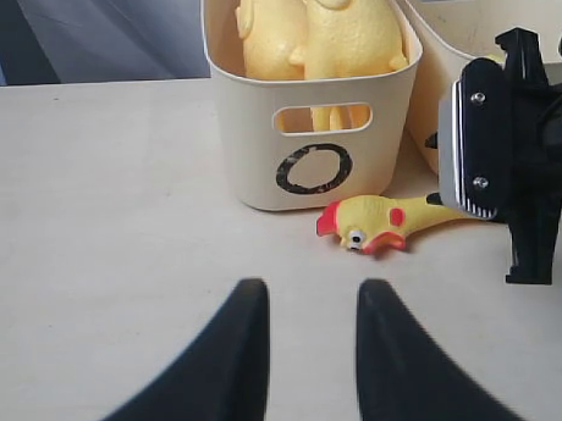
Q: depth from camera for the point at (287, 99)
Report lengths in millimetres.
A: ~448 mm.
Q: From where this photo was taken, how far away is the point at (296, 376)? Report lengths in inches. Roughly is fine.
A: ~17 in.
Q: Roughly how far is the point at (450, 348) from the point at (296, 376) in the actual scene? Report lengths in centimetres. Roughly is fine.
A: ~11 cm.
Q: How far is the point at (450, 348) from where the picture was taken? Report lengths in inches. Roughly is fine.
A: ~17 in.
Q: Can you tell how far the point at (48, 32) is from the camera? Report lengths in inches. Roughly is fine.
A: ~38 in.
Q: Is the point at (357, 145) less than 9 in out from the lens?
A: No.
